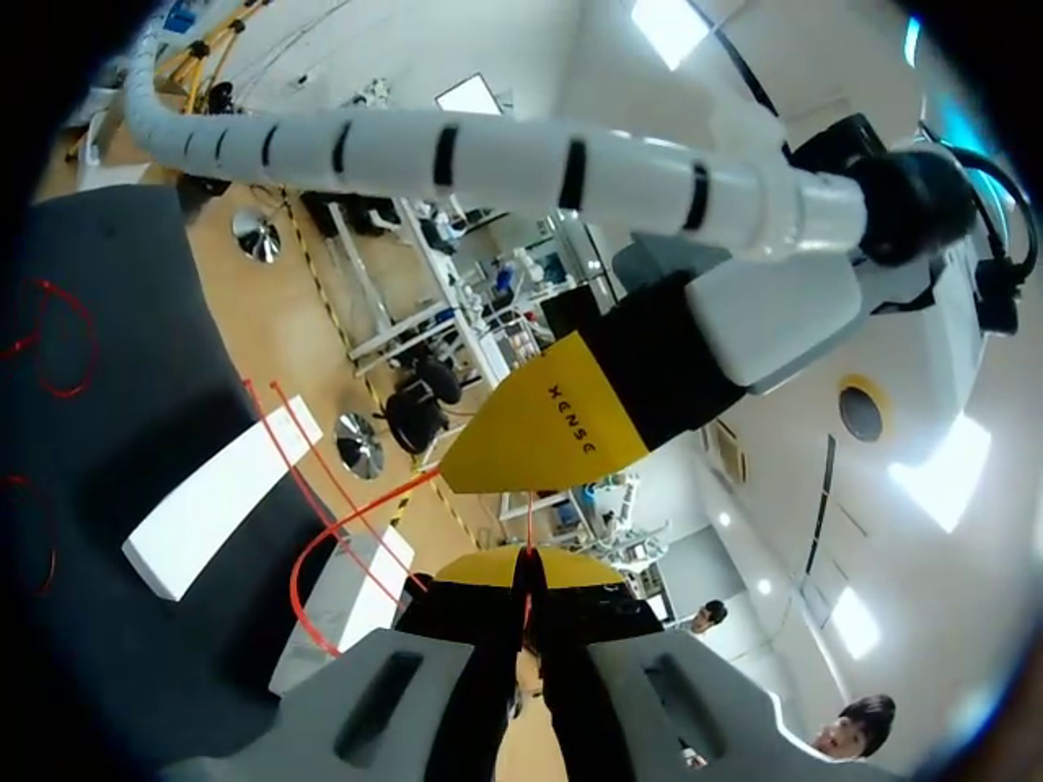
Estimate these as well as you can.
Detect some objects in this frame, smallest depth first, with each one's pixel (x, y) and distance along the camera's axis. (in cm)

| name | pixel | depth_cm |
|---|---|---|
| white rectangular block | [344, 603] | 30.0 |
| computer monitor | [571, 310] | 212.4 |

